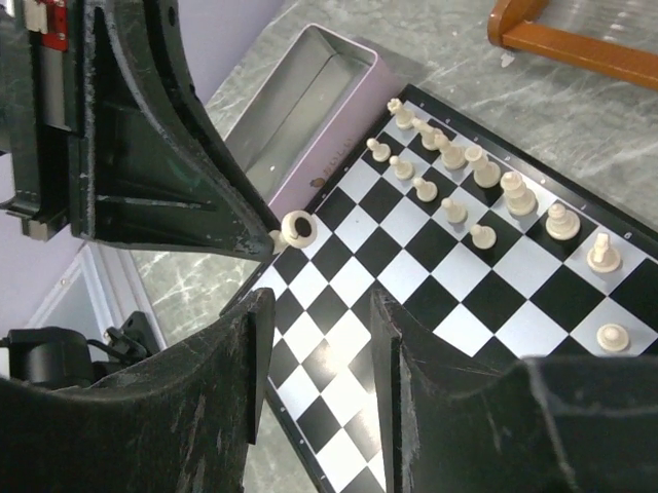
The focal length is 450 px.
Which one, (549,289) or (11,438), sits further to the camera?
(549,289)

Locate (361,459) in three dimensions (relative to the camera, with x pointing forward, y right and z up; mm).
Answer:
(317, 23, -152)

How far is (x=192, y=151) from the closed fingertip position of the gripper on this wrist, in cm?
8.7

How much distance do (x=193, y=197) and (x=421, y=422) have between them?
0.531 ft

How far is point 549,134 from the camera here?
324 mm

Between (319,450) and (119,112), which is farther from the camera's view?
(319,450)

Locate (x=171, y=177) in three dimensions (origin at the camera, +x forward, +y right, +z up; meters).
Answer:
(0.193, -0.068, 0.030)

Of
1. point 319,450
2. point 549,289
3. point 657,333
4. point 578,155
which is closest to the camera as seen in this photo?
point 657,333

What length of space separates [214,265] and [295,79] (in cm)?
21.8

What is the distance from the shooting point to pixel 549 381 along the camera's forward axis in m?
0.033

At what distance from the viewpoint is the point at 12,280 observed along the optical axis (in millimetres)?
653

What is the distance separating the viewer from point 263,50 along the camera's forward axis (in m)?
0.561

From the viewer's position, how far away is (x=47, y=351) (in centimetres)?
38.1

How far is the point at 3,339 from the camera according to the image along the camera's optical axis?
0.372 meters

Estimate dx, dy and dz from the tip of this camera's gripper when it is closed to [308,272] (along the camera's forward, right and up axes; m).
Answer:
(0.244, -0.015, -0.005)

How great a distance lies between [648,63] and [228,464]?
334 mm

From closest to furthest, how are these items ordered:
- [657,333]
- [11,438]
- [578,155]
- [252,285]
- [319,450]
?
1. [11,438]
2. [657,333]
3. [578,155]
4. [319,450]
5. [252,285]

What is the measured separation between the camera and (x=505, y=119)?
1.140 feet

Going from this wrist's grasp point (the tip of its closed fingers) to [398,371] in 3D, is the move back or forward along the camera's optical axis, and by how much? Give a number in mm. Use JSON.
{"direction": "back", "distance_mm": 66}

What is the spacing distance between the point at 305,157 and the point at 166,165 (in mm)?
212

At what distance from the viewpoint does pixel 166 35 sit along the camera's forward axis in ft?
0.592

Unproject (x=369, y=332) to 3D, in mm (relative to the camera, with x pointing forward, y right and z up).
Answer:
(343, 31, -66)

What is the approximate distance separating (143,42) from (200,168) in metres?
0.051

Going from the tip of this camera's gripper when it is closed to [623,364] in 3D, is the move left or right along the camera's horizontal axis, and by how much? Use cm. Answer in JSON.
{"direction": "right", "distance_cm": 2.5}

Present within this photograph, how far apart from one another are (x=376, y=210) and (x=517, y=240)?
11.7 cm

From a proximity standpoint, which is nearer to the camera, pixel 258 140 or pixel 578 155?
pixel 578 155

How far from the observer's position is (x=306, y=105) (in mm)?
480
